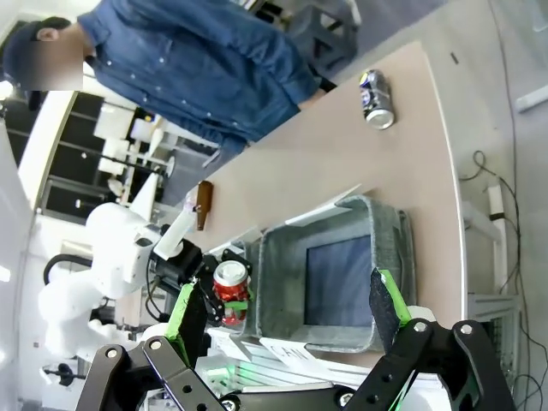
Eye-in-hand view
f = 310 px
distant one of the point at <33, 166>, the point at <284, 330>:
The point at <33, 166>.
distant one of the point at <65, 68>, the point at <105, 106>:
The point at <105, 106>.
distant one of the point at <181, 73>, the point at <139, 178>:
The point at <139, 178>.
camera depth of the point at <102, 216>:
528 millimeters.
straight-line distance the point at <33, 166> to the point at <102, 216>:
6066 millimeters.
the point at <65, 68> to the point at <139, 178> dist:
5351 millimeters.
